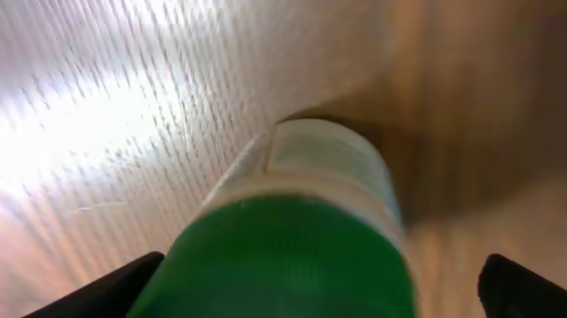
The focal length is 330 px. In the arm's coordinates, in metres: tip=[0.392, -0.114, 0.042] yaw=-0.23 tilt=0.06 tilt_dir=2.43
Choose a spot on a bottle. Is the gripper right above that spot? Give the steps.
Bottle: pixel (298, 238)
Spot straight below the gripper: (325, 185)
Offset right in the picture: about -0.004 m
Offset up in the picture: about 0.026 m (measured in the arm's xy plane; from this camera angle, the point appears below the landing spot)
Picture right, in the arm's axes = (cos(yaw), sin(yaw)) = (cos(-0.23), sin(-0.23)) = (0.974, -0.228)
Picture up, in the arm's axes = (-sin(yaw), cos(yaw)) = (0.228, 0.974)
Move = offset right * picture right + offset up * picture up = -0.004 * (0.974, -0.228) + 0.026 * (0.228, 0.974) = (0.002, 0.026) m
Goal = tip + move = (0.392, -0.114) + (0.002, 0.026) = (0.394, -0.088) m
Length of the move = sqrt(0.002^2 + 0.026^2) = 0.026 m
Lined up (within 0.02 m)? 0.026 >= 0.02, so no
